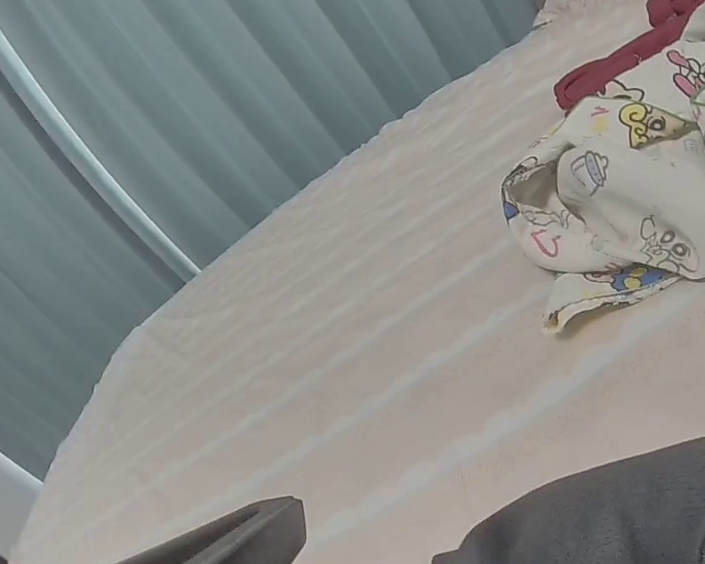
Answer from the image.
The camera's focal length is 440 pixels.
How far into the scene is the spot at pixel (305, 154), counting from the camera in cm? Format: JSON
Answer: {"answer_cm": 139.2}
Tell me how far it is between the spot at pixel (393, 392) and the spot at pixel (305, 154). [cm] Format: JSON
Answer: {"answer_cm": 121.0}
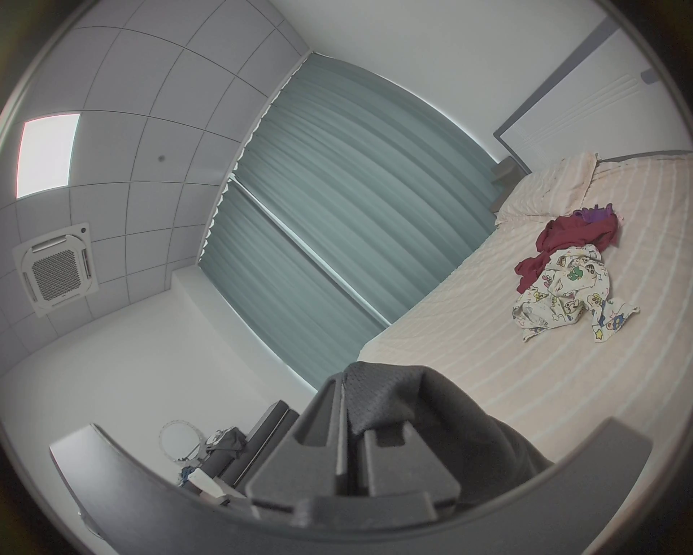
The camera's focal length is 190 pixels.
How far into the scene is the spot at pixel (179, 228), counting from the camera in cm? Format: JSON
Answer: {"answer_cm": 185.4}
Tell me how far it is between the spot at pixel (495, 261) and the spot at pixel (260, 174). [cm] Format: JSON
Answer: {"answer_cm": 230.7}
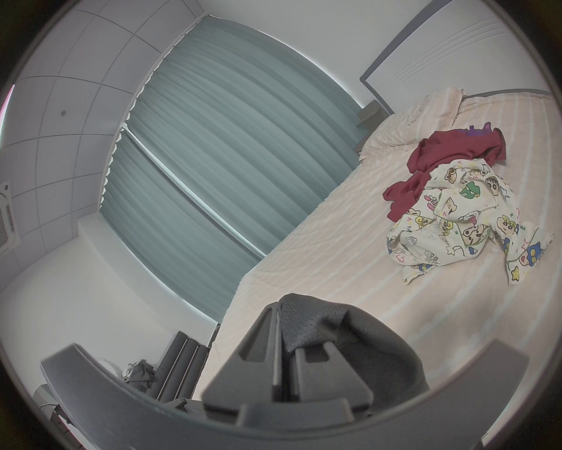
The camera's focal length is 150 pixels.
How far into the scene is the spot at pixel (335, 158), counting from the camera in cm? Format: JSON
Answer: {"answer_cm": 131.0}
Tell me how far it is between the spot at pixel (335, 158) and the spot at pixel (223, 221). [cm] Format: JSON
Answer: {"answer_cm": 128.8}
